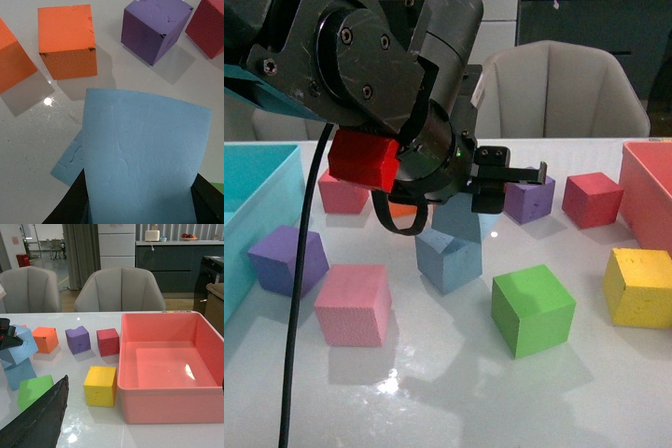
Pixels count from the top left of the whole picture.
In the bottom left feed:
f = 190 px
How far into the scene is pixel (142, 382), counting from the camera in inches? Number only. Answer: 18.3
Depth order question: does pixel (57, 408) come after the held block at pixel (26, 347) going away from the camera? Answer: No
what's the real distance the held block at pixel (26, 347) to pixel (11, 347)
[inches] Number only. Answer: 1.4
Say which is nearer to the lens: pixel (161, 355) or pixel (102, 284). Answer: pixel (161, 355)
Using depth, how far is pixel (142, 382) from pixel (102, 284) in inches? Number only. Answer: 28.3
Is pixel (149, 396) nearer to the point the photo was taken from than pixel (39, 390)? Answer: Yes
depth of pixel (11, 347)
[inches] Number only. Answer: 16.1
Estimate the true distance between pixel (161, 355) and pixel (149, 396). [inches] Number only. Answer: 10.2
